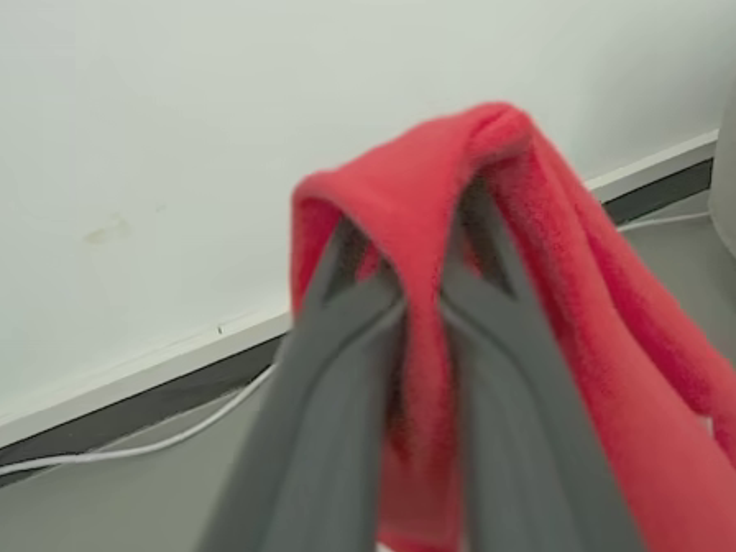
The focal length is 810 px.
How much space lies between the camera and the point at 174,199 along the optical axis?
0.57 metres

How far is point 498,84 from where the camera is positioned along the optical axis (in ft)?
2.03

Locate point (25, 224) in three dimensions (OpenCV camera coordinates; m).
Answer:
(-0.223, -0.034, 0.529)

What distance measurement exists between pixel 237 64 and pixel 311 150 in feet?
0.31

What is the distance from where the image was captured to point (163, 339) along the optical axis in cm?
64.2

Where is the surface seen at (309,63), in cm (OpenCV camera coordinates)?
(-4.0, -14.6, 54.0)

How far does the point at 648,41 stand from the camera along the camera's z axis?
657 mm

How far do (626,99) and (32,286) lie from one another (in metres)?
0.50

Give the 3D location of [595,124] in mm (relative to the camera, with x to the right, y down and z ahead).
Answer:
(202, -133, 693)

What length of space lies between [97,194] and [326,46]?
0.18 m

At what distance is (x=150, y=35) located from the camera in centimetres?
48.2

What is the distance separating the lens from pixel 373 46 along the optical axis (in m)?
0.55

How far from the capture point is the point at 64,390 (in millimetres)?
629

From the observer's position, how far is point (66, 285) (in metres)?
0.57

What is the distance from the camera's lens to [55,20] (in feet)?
1.49
